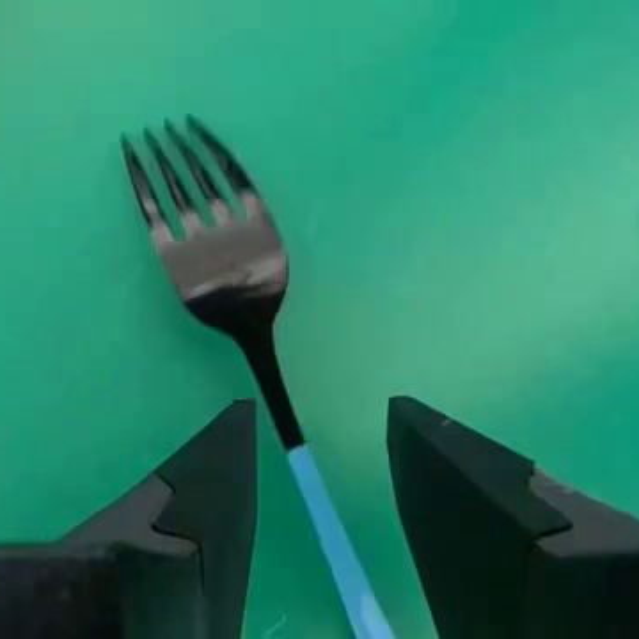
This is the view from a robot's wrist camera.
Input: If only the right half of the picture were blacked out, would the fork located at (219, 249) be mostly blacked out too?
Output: No.
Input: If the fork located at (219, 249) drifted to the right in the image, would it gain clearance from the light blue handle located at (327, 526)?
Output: No.
